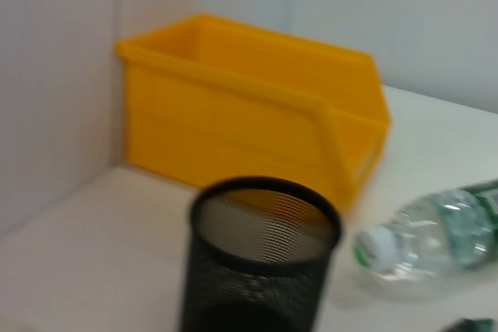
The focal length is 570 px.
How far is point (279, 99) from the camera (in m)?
0.422
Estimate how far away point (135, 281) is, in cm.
38.9
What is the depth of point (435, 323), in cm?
39.2
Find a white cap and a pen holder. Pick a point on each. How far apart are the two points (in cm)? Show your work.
White cap: pixel (375, 245), depth ~ 39.5 cm
Pen holder: pixel (264, 233), depth ~ 34.0 cm
Gap across the image ~ 7.7 cm
Depth gap = 39.5 - 34.0 = 5.5 cm
Distance = sqrt(gap across the image**2 + depth gap**2) = sqrt(7.7**2 + 5.5**2) = 9.5 cm
